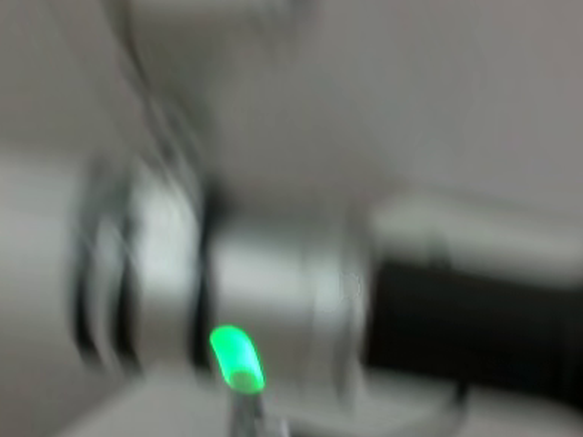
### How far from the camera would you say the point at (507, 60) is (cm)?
Maybe 60.5cm.

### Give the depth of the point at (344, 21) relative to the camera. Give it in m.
Estimated at 0.710m.

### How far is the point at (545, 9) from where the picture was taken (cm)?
I'd estimate 55.7cm.

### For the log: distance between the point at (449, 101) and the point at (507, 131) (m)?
The distance is about 0.052m.

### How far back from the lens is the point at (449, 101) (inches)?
Roughly 26.5in from the viewpoint.

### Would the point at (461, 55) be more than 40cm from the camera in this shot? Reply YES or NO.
YES

